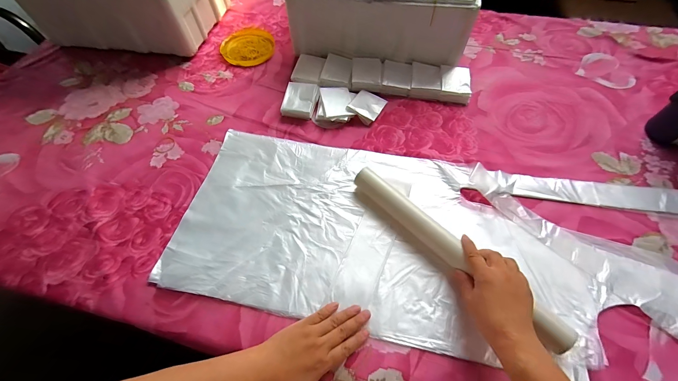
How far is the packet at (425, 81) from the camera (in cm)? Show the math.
Edge pixels: (425, 64), (425, 99)
True span ≈ 8.0 cm
Apparent span = 99 - 64 = 35 px
Focal length ≈ 290 px
Distance from the camera = focal length × true span / apparent span = 290 × 8.0 / 35 = 66.3 cm
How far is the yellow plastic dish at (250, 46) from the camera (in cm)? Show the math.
Edge pixels: (219, 47), (274, 46)
True span ≈ 14.4 cm
Apparent span = √((274 - 219)² + (47 - 46)²) = 55 px
Distance from the camera = focal length × true span / apparent span = 290 × 14.4 / 55 = 75.9 cm
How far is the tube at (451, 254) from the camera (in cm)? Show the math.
Edge pixels: (359, 171), (571, 348)
True span ≈ 40.6 cm
Apparent span = √((571 - 359)² + (348 - 171)²) = 276 px
Distance from the camera = focal length × true span / apparent span = 290 × 40.6 / 276 = 42.7 cm
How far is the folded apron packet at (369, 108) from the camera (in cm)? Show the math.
Edge pixels: (384, 99), (363, 123)
True span ≈ 6.9 cm
Apparent span = √((384 - 363)² + (123 - 99)²) = 32 px
Distance from the camera = focal length × true span / apparent span = 290 × 6.9 / 32 = 62.5 cm
